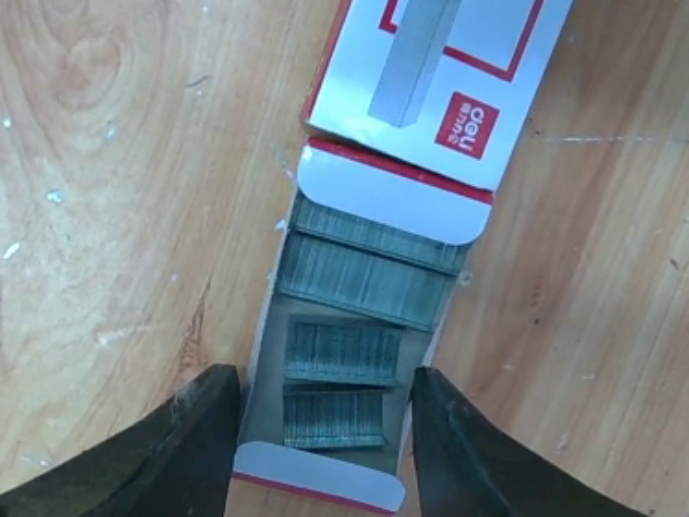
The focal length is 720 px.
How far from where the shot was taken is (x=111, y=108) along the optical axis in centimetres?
14.1

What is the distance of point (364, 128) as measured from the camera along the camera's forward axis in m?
0.13

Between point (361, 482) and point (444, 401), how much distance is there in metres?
0.04

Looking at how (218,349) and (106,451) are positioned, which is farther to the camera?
(218,349)

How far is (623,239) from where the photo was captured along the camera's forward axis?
155 mm

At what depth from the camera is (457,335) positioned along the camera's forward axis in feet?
0.51

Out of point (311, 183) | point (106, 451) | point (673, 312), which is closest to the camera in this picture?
point (106, 451)

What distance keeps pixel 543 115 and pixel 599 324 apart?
0.05 m

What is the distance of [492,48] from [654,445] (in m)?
0.10

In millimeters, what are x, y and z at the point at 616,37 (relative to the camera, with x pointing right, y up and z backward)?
(55, 45, -147)

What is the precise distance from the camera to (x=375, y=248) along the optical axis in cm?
14.1

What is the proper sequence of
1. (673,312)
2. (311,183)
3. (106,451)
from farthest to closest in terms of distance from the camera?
(673,312)
(311,183)
(106,451)

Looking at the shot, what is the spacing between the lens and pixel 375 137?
134mm

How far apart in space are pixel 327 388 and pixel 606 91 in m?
0.08

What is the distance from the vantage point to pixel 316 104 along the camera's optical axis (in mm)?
132

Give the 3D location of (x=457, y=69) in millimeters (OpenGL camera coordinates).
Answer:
(21, 35, -133)

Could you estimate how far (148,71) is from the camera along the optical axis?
140mm

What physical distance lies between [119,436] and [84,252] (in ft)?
0.18

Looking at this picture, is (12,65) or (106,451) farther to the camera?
(12,65)

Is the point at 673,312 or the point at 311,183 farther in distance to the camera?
the point at 673,312

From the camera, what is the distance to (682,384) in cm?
16.2

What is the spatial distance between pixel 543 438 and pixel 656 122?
0.07m

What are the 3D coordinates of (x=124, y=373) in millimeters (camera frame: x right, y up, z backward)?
(-46, -24, -151)
